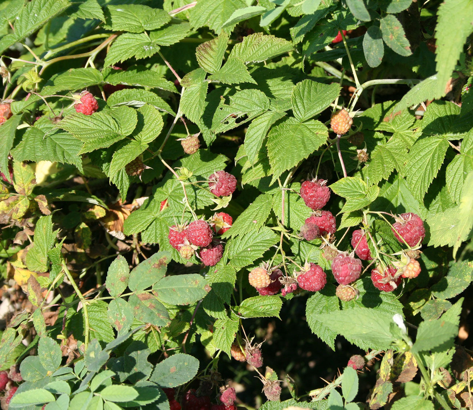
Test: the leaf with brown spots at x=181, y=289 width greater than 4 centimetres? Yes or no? No
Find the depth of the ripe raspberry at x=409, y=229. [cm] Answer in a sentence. From where the picture was taken, the ripe raspberry at x=409, y=229 is about 37.8 centimetres away.
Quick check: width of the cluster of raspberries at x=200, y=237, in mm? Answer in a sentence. To grasp the cluster of raspberries at x=200, y=237, the gripper must open about 42 millimetres.
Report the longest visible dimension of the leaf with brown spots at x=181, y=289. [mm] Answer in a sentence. Taking its longest dimension, the leaf with brown spots at x=181, y=289 measures about 36 millimetres.
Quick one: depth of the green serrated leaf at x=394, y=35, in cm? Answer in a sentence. The green serrated leaf at x=394, y=35 sits 38.3 centimetres from the camera.
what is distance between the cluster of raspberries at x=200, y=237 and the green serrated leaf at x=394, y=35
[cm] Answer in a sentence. The green serrated leaf at x=394, y=35 lies at a distance from the cluster of raspberries at x=200, y=237 of about 18.1 centimetres.
